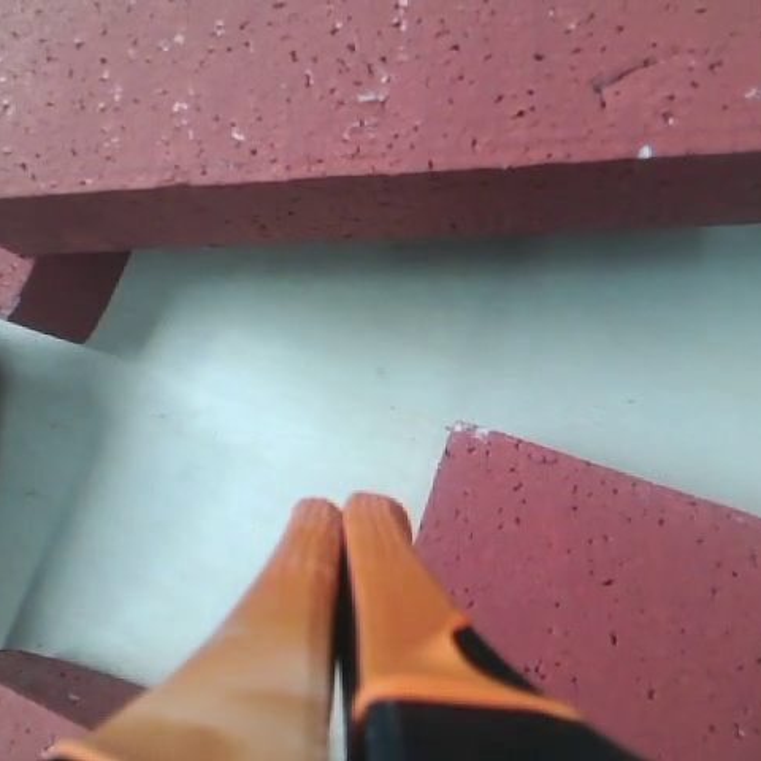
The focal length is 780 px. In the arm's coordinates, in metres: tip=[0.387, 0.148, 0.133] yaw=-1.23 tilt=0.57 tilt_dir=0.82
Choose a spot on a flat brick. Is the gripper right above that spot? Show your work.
Flat brick: at (638, 588)
Where the gripper would land: (444, 512)
Offset right in the image ≈ 0.050 m
Offset up in the image ≈ -0.017 m
Image right, in the arm's axes = (cos(yaw), sin(yaw)) = (cos(-1.23), sin(-1.23)) = (0.334, -0.942)
Image up, in the arm's axes = (-sin(yaw), cos(yaw)) = (0.942, 0.334)
Move = offset right * image right + offset up * image up = 0.050 * (0.334, -0.942) + (-0.017) * (0.942, 0.334) = (0.001, -0.053) m
Goal = tip + move = (0.387, 0.148) + (0.001, -0.053) = (0.388, 0.095) m
Distance to move = sqrt(0.001^2 + (-0.053)^2) = 0.053 m
Lined up (within 0.02 m)? 0.053 >= 0.02, so no
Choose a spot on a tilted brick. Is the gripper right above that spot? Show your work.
Tilted brick: at (384, 111)
Where the gripper would land: (444, 512)
Offset right in the image ≈ -0.008 m
Offset up in the image ≈ 0.099 m
Image right, in the arm's axes = (cos(yaw), sin(yaw)) = (cos(-1.23), sin(-1.23)) = (0.334, -0.942)
Image up, in the arm's axes = (-sin(yaw), cos(yaw)) = (0.942, 0.334)
Move = offset right * image right + offset up * image up = -0.008 * (0.334, -0.942) + 0.099 * (0.942, 0.334) = (0.091, 0.041) m
Goal = tip + move = (0.387, 0.148) + (0.091, 0.041) = (0.478, 0.189) m
Distance to move = sqrt(0.091^2 + 0.041^2) = 0.100 m
Lined up (within 0.02 m)? 0.100 >= 0.02, so no
